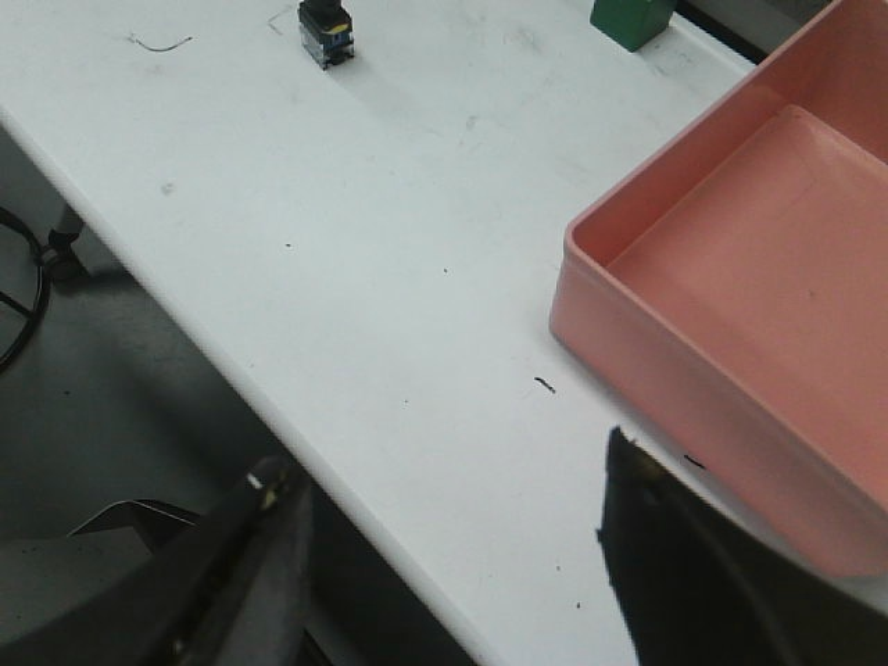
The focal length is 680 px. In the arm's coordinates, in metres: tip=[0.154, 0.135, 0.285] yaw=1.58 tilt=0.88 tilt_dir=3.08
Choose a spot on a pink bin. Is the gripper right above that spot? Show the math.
Pink bin: at (723, 294)
Going straight down, the gripper lands at: (413, 644)
Error right in the picture ≈ 0.207 m
Error up in the picture ≈ 0.208 m
Picture right, in the arm's axes = (cos(yaw), sin(yaw)) = (cos(1.58), sin(1.58)) = (-0.009, 1.000)
Picture up, in the arm's axes = (-sin(yaw), cos(yaw)) = (-1.000, -0.009)
Move = error right × picture right + error up × picture up = 0.207 × (-0.009, 1.000) + 0.208 × (-1.000, -0.009) = (-0.210, 0.205) m
New position = tip + move = (0.154, 0.135) + (-0.210, 0.205) = (-0.056, 0.340) m
Distance to move = √((-0.210)² + 0.205²) = 0.293 m
Lined up (within 0.02 m)? 0.293 ≥ 0.02, so no
